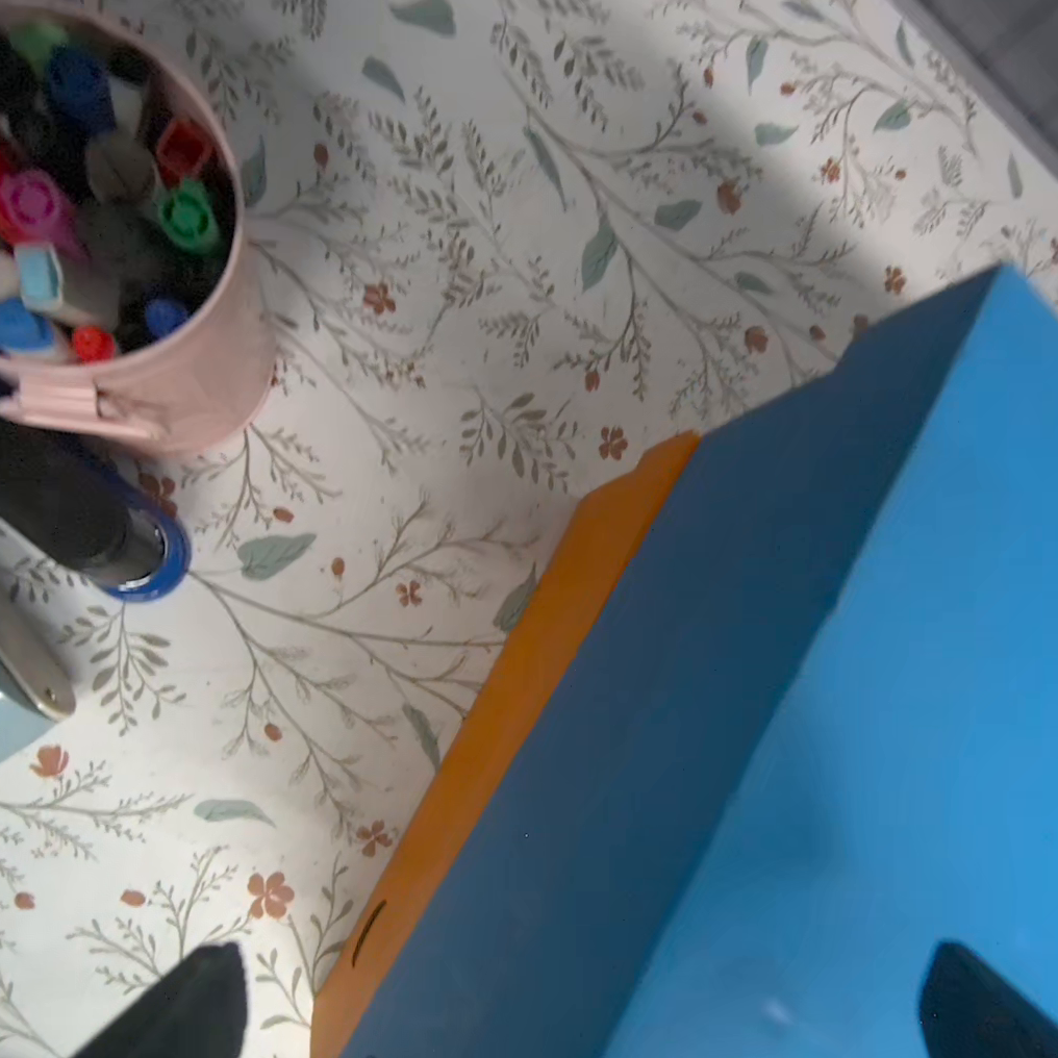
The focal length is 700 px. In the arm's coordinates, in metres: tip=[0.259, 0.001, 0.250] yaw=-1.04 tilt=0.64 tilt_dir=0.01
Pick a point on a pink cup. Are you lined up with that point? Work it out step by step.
Pink cup: at (183, 389)
Spot straight below the gripper: (391, 745)
Gap right in the picture ≈ -0.075 m
Gap up in the picture ≈ 0.118 m
Picture right, in the arm's axes = (cos(yaw), sin(yaw)) = (cos(-1.04), sin(-1.04)) = (0.506, -0.862)
Picture up, in the arm's axes = (-sin(yaw), cos(yaw)) = (0.862, 0.506)
Move = gap right · picture right + gap up · picture up = -0.075 · (0.506, -0.862) + 0.118 · (0.862, 0.506) = (0.064, 0.124) m
Goal = tip + move = (0.259, 0.001) + (0.064, 0.124) = (0.323, 0.125) m
Distance to move = √(0.064² + 0.124²) = 0.140 m
Lined up (within 0.02 m)? 0.140 ≥ 0.02, so no
